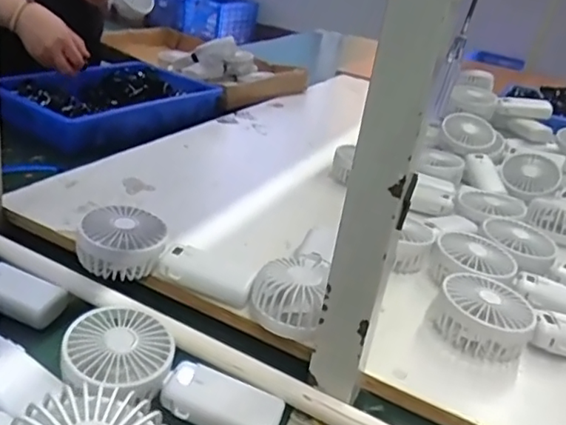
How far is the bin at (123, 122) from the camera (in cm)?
104.6
